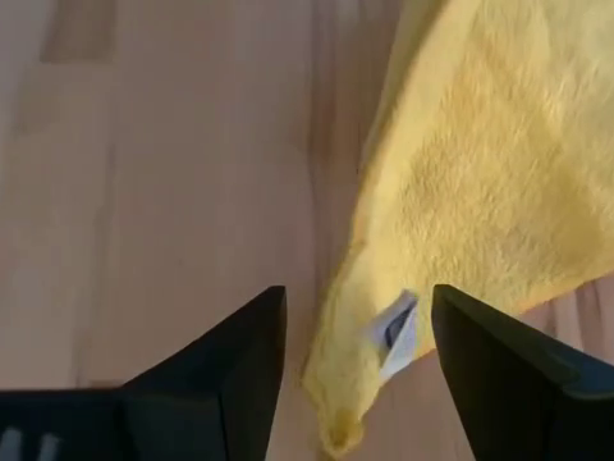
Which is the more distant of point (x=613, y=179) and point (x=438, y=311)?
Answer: point (x=613, y=179)
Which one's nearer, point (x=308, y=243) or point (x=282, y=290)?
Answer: point (x=282, y=290)
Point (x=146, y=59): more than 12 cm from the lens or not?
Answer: Yes
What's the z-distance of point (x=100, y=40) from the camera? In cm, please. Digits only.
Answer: 15.6
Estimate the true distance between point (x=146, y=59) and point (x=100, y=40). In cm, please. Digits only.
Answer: 2.0
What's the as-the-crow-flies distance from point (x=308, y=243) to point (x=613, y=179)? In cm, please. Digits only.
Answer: 10.6
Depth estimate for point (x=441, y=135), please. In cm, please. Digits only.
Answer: 14.5
